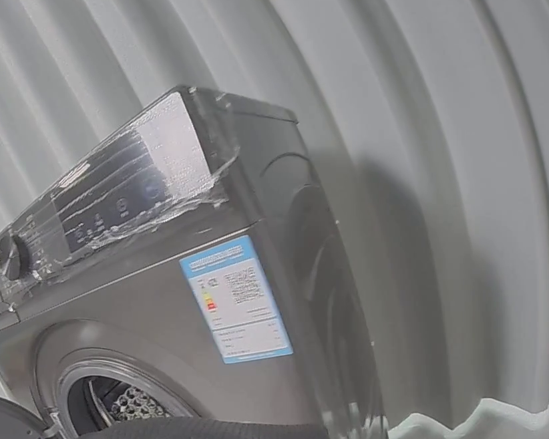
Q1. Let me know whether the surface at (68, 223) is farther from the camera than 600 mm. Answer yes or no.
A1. no

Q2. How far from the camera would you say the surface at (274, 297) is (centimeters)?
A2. 29.1

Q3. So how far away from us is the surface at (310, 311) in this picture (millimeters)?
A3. 348

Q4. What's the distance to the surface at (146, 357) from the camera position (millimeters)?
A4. 354

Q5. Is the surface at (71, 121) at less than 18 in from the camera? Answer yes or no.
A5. no

